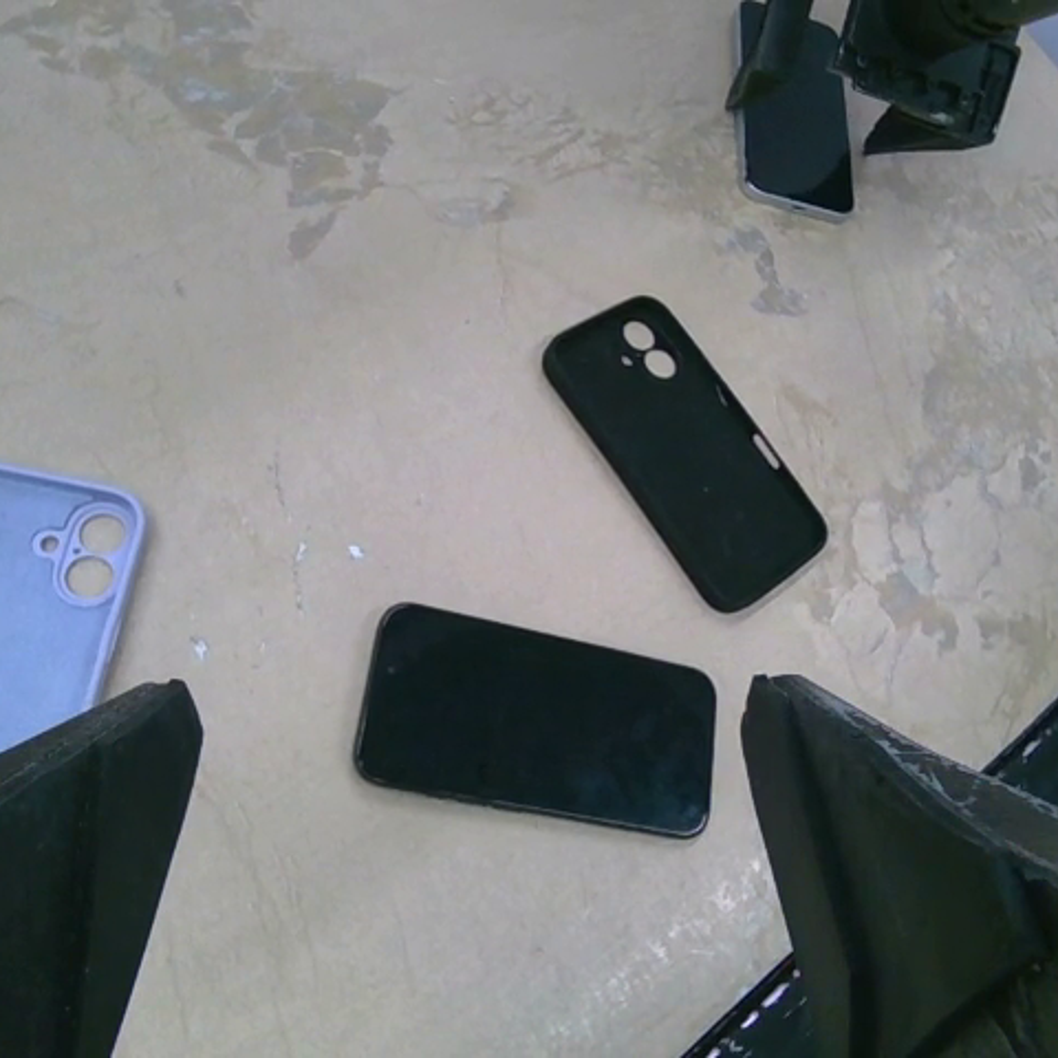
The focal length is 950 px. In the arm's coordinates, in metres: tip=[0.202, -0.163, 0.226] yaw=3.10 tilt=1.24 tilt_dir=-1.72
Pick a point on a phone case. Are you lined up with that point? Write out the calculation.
Phone case: pixel (682, 441)
Going straight down, the gripper lands at: (326, 828)
Offset right in the picture: about 0.151 m
Offset up in the picture: about 0.176 m
Picture right, in the arm's axes = (cos(yaw), sin(yaw)) = (cos(3.10), sin(3.10)) = (-0.999, 0.042)
Picture up, in the arm's axes = (-sin(yaw), cos(yaw)) = (-0.042, -0.999)
Move = offset right * picture right + offset up * picture up = 0.151 * (-0.999, 0.042) + 0.176 * (-0.042, -0.999) = (-0.158, -0.169) m
Target = tip + move = (0.202, -0.163) + (-0.158, -0.169) = (0.044, -0.332) m
Length of the move = sqrt((-0.158)^2 + (-0.169)^2) = 0.231 m
Lined up (within 0.02 m)? 0.231 >= 0.02, so no
